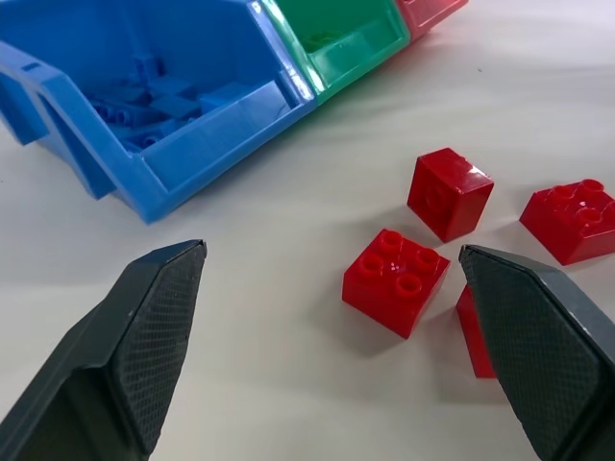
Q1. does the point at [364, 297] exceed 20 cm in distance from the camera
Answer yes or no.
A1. No.

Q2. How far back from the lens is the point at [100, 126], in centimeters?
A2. Approximately 16.2 cm.

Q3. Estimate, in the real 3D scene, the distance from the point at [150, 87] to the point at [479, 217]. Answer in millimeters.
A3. Approximately 240 mm.

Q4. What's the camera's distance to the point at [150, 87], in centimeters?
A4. Approximately 27.6 cm.

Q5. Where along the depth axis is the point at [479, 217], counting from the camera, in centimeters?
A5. Approximately 18.2 cm.

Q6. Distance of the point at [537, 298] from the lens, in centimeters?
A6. Approximately 7.2 cm.

